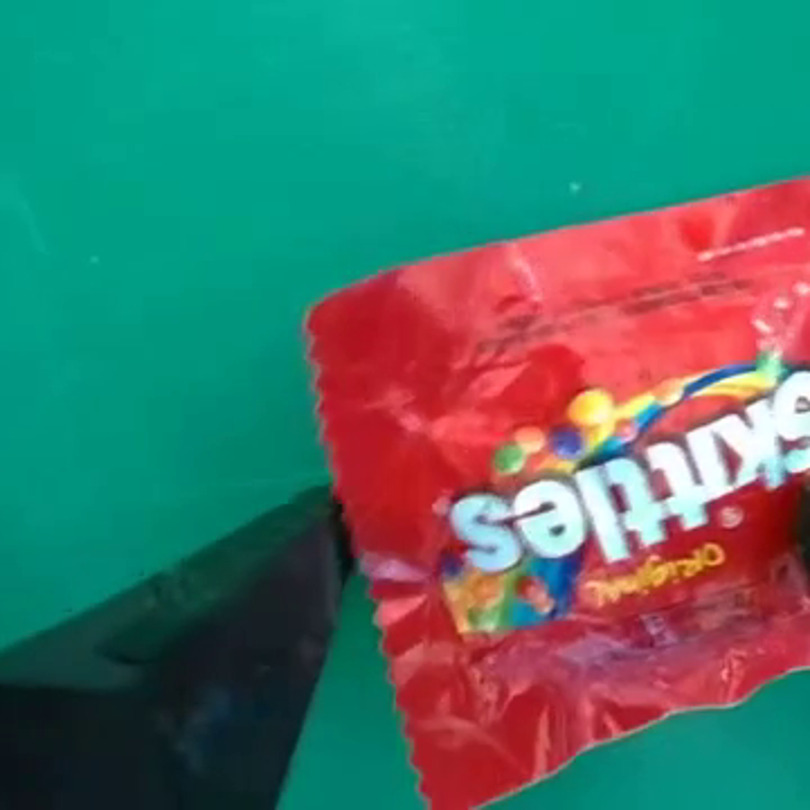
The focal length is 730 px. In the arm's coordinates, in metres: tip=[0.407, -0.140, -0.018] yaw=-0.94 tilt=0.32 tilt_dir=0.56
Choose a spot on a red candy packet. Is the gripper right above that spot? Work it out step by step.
Red candy packet: pixel (597, 383)
Where the gripper would land: (571, 524)
Gap right in the image ≈ 0.002 m
Gap up in the image ≈ 0.021 m
Image right, in the arm's axes = (cos(yaw), sin(yaw)) = (cos(-0.94), sin(-0.94)) = (0.590, -0.808)
Image up, in the arm's axes = (-sin(yaw), cos(yaw)) = (0.808, 0.590)
Move = gap right × image right + gap up × image up = 0.002 × (0.590, -0.808) + 0.021 × (0.808, 0.590) = (0.018, 0.011) m
New position = tip + move = (0.407, -0.140) + (0.018, 0.011) = (0.425, -0.129) m
Distance to move = √(0.018² + 0.011²) = 0.021 m
Lined up (within 0.02 m)? 0.021 ≥ 0.02, so no
